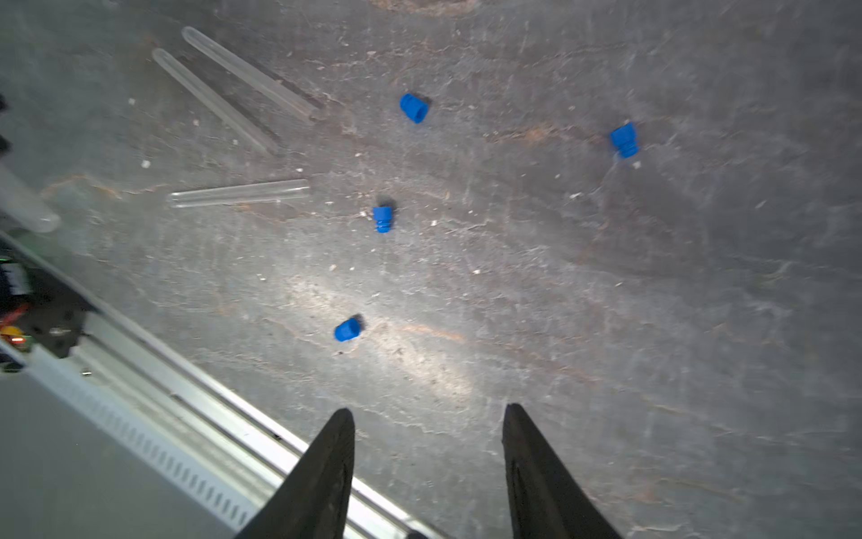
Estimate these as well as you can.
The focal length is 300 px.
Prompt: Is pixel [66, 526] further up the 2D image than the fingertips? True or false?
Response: False

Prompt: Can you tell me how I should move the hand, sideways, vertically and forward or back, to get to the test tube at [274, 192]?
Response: Left: 142 millimetres / up: 16 millimetres / forward: 214 millimetres

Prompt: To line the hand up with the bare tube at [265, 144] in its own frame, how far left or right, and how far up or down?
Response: Left: 149 millimetres / up: 53 millimetres

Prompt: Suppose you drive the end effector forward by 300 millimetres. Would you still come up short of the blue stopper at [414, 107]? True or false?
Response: False

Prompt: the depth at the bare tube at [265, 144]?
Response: Around 279 millimetres

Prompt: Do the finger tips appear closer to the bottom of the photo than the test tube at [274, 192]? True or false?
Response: True

